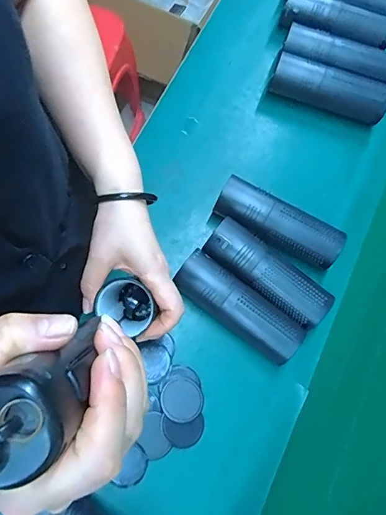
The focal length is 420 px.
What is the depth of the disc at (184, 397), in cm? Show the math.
Edges: (181, 377), (181, 423)
Actual span ≈ 5.4 cm
Apparent span = 423 - 377 = 46 px
Depth = focal length * actual span / apparent span = 420 * 5.4 / 46 = 49.3 cm
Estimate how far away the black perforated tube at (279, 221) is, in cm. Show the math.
Edges: (219, 193), (338, 255)
Actual span ≈ 17.5 cm
Apparent span = sqrt((338 - 219)^2 + (255 - 193)^2) = 134 px
Depth = focal length * actual span / apparent span = 420 * 17.5 / 134 = 54.9 cm
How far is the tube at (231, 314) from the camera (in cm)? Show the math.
Edges: (181, 266), (296, 351)
Actual span ≈ 17.4 cm
Apparent span = sqrt((296 - 181)^2 + (351 - 266)^2) = 143 px
Depth = focal length * actual span / apparent span = 420 * 17.4 / 143 = 51.1 cm
